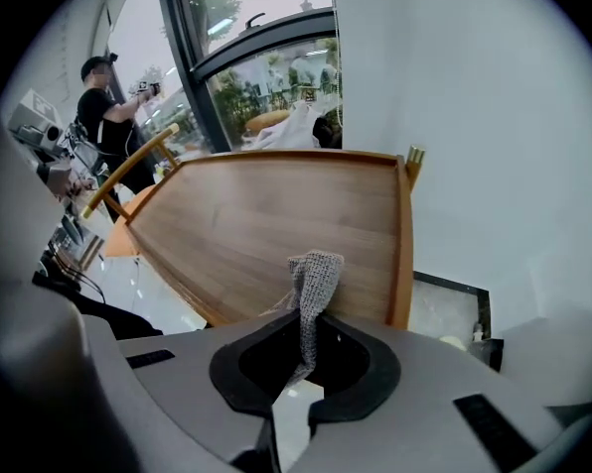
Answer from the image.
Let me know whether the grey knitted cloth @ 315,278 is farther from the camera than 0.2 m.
Nope

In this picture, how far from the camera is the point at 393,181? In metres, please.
0.178 m

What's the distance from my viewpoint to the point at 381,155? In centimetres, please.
20.3 cm

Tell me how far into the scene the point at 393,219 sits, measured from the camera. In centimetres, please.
14.5 cm

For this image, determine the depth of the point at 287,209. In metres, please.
0.190 m

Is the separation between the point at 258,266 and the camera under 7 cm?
Nope

